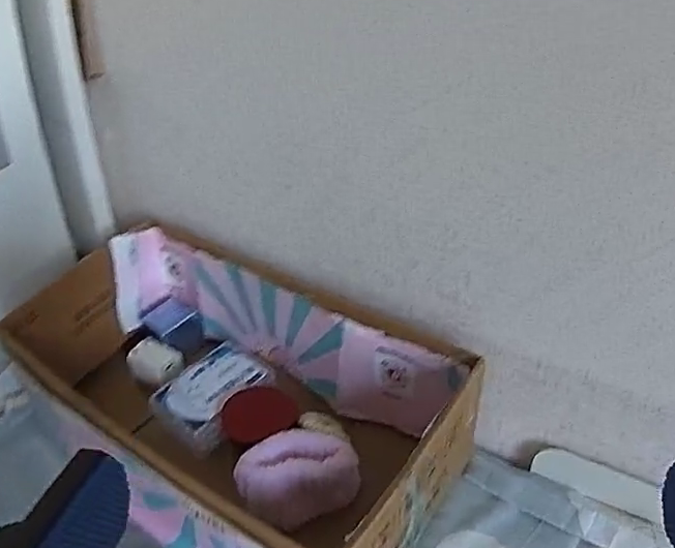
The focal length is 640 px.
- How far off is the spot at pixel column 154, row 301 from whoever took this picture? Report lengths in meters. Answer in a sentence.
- The z-distance from the camera to the spot at pixel column 154, row 301 is 0.52 meters.
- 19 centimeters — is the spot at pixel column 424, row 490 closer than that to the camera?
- no
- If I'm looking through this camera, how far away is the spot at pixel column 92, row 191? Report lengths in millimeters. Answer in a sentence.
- Relative to the camera, the spot at pixel column 92, row 191 sits at a depth of 516 millimeters.
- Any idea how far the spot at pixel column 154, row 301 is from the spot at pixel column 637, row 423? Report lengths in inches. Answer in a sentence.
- The distance from the spot at pixel column 154, row 301 to the spot at pixel column 637, row 423 is 15 inches.
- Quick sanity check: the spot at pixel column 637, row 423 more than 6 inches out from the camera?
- yes
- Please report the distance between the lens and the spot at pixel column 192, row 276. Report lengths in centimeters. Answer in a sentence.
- The estimated depth of the spot at pixel column 192, row 276 from the camera is 51 centimeters.
